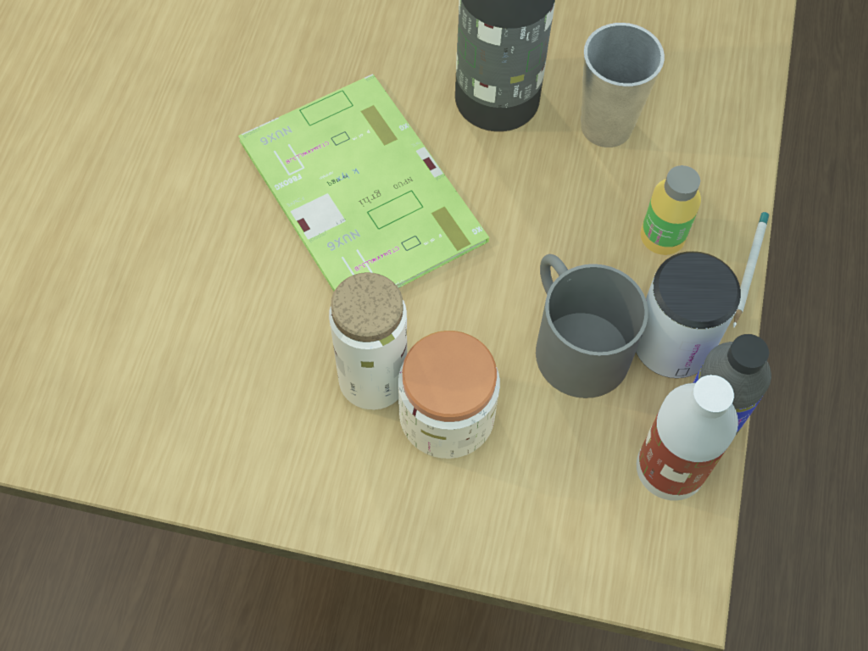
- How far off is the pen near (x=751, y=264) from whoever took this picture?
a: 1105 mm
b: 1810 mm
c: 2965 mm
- a: 1105 mm
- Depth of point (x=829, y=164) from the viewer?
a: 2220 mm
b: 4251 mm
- a: 2220 mm
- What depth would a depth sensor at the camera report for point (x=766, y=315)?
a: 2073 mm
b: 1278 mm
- a: 2073 mm
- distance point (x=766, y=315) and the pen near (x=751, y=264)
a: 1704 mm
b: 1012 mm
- b: 1012 mm
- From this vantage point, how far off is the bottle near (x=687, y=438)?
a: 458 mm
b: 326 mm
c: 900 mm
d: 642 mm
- c: 900 mm
